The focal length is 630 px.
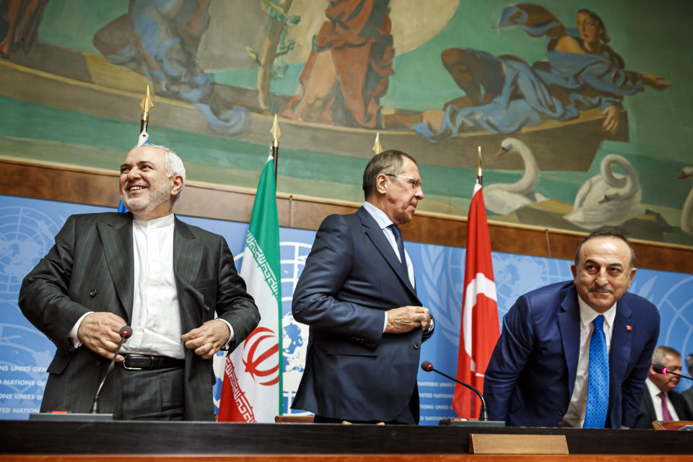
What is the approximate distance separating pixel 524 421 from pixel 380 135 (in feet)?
11.1

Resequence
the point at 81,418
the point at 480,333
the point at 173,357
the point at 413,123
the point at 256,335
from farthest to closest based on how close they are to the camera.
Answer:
the point at 413,123 > the point at 480,333 > the point at 256,335 > the point at 173,357 > the point at 81,418

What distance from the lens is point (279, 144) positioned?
522 centimetres

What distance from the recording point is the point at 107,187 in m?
4.47

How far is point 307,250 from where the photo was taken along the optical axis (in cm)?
495

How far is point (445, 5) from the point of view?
6262mm

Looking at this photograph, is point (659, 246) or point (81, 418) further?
point (659, 246)

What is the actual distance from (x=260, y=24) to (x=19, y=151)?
224 cm

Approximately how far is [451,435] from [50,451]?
3.20ft

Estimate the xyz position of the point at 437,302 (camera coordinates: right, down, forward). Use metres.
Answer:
(0.76, 0.60, 5.27)

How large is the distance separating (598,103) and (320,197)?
3.30m

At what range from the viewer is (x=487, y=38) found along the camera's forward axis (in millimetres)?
6324

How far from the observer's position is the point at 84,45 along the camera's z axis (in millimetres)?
4793

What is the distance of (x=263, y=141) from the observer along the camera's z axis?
16.9ft

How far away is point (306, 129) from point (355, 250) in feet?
9.54

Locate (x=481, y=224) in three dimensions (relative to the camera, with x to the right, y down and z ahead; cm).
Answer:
(109, -6, 510)

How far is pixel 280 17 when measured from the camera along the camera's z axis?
18.2 feet

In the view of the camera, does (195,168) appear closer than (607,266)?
No

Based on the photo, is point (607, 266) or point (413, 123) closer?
point (607, 266)

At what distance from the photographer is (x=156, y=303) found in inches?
90.2

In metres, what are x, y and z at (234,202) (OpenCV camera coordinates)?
(-0.86, -0.22, 4.81)

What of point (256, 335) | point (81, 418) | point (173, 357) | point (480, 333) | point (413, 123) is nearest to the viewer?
point (81, 418)

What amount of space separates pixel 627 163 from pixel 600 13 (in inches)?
68.7
